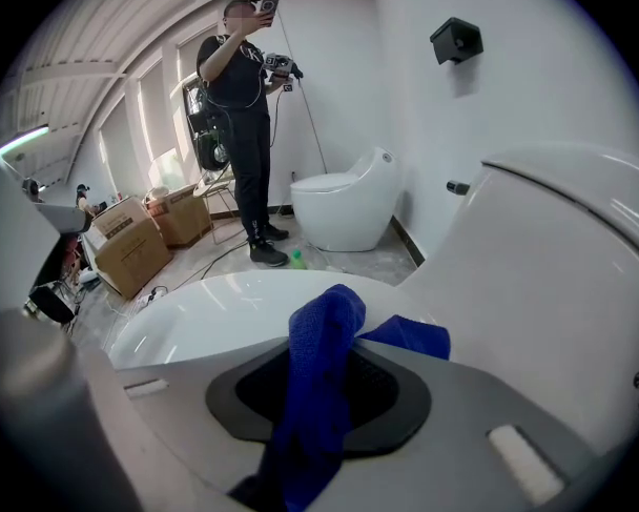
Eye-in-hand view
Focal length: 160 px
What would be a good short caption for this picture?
Robot's-eye view of a toilet-cleaning setup
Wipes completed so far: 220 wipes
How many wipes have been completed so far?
So far, 220 wipes have been completed.
Tell me the distance from the viewpoint to the point at x=344, y=161. I need it in cm. Reply in plain English.
Roughly 136.4cm.
Which has the larger distance to the camera, the point at x=346, y=312 or the point at x=206, y=244? Reply in plain English.
The point at x=206, y=244 is the more distant one.
What's the camera's distance to the cloth seen at x=318, y=342 (cm)? Reply in plain English.
Somewhere near 8.1cm.
Find which of the point at x=312, y=250 and the point at x=248, y=226 lies farther from the camera. Reply in plain English.
It would be the point at x=312, y=250.
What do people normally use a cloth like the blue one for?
Wiping and cleaning surfaces
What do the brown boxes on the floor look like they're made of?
Cardboard
